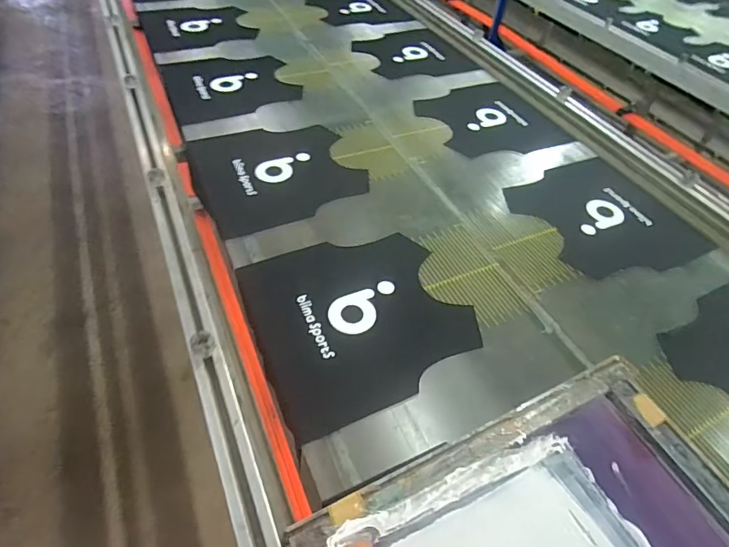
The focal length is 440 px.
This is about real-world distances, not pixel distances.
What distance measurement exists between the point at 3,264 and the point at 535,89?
2174 millimetres

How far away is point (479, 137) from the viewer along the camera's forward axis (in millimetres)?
1381

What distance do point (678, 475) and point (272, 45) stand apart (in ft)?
5.749

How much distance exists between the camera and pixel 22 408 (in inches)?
58.05

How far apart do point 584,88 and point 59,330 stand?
253.7 centimetres

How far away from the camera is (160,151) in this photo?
1143 mm

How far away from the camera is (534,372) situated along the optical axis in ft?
2.886

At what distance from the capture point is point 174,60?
1.578 meters

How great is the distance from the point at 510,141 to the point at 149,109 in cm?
106.0

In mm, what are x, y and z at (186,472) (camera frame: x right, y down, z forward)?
(-547, 610, 1356)

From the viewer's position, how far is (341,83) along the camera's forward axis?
4.986 ft

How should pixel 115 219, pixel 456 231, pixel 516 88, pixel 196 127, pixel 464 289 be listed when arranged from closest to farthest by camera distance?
pixel 464 289 → pixel 456 231 → pixel 196 127 → pixel 516 88 → pixel 115 219

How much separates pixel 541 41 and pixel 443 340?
229.0 centimetres

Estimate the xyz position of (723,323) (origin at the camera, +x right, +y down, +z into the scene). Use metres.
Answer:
(0.838, 0.116, 1.032)

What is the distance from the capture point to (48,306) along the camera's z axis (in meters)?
1.712

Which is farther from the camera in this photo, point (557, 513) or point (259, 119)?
point (259, 119)

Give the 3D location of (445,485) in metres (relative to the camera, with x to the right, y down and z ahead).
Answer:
(0.115, 0.300, 0.627)

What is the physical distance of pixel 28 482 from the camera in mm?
1335

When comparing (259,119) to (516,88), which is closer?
(259,119)

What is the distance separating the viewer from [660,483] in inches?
24.15

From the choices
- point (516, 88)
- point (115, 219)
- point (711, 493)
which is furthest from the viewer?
point (115, 219)

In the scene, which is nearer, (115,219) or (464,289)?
(464,289)

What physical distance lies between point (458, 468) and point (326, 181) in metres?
0.758
